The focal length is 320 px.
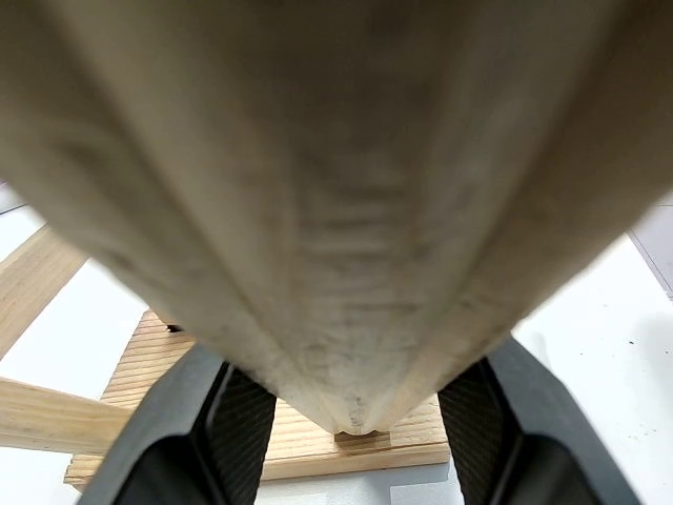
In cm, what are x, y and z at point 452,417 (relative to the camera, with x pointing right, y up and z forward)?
(2.5, -3.4, 7.5)

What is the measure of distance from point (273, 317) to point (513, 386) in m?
0.04

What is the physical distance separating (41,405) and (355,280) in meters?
0.15

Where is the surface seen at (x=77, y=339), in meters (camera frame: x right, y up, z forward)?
(-0.238, -0.058, 0.281)

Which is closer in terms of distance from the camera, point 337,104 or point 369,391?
point 337,104

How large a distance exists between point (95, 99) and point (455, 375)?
74mm

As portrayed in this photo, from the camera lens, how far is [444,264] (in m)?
0.04

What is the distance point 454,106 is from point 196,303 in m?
0.04

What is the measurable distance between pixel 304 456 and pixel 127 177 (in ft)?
0.59

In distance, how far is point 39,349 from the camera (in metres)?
0.28

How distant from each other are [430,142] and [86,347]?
0.34 metres

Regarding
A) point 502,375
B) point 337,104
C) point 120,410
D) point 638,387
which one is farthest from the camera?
point 638,387

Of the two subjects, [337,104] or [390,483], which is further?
[390,483]

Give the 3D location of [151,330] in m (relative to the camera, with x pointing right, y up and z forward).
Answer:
(-0.150, -0.045, 0.246)

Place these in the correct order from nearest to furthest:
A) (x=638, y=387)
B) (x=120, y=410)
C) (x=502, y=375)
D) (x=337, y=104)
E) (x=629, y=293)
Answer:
(x=337, y=104) → (x=502, y=375) → (x=120, y=410) → (x=638, y=387) → (x=629, y=293)

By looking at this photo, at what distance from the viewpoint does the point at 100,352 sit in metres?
0.27

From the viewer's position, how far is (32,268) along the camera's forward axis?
137 millimetres

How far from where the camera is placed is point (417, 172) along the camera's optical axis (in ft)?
0.12

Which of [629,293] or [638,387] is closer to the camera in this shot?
[638,387]

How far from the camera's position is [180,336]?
0.748 feet

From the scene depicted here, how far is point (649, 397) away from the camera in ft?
0.65

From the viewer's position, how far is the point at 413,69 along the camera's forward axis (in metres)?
0.03

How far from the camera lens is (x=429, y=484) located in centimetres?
17.7
